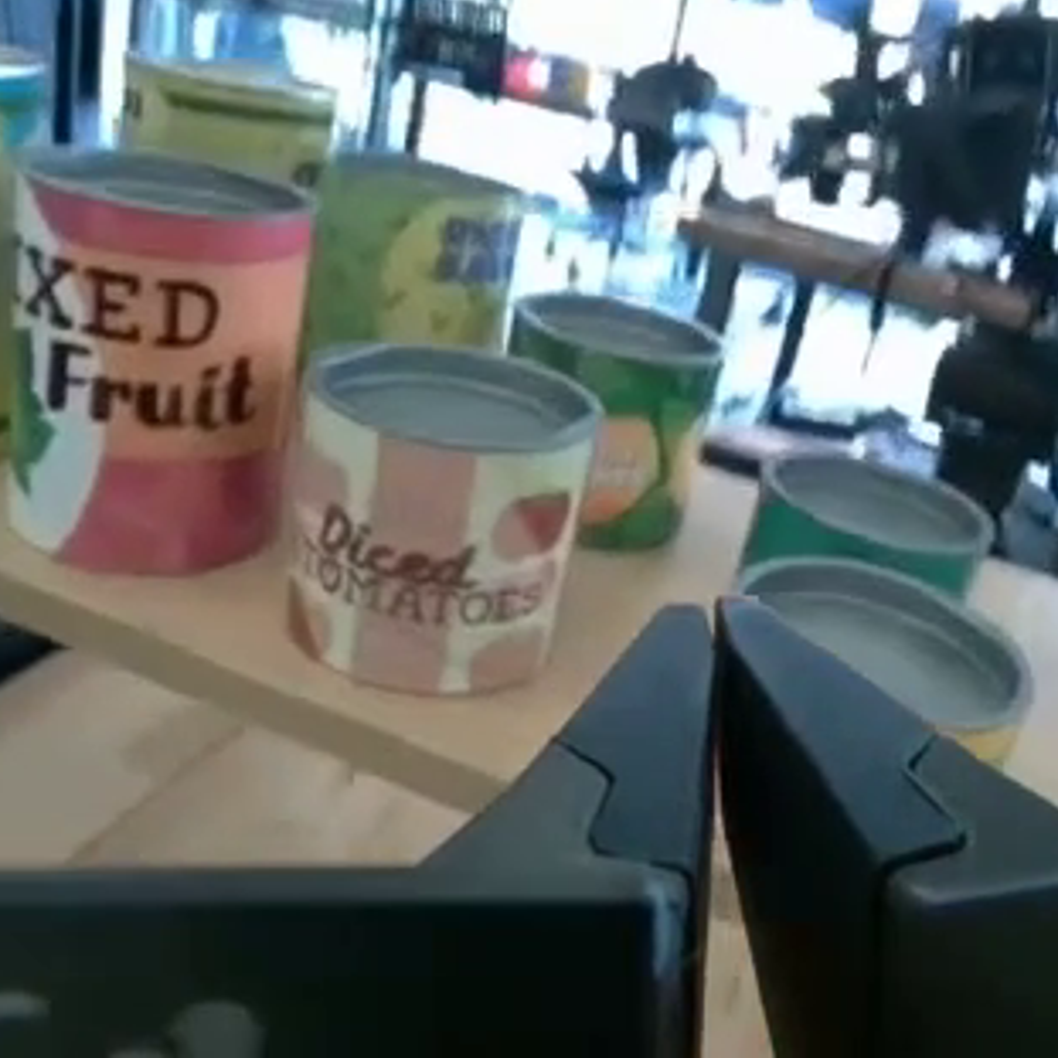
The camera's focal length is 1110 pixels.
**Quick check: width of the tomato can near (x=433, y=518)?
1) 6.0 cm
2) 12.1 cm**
1

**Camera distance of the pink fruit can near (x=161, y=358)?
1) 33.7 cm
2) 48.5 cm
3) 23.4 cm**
3

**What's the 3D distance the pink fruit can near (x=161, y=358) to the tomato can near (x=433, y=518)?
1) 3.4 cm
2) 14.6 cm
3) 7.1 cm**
3

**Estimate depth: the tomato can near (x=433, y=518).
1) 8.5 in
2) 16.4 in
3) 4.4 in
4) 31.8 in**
1

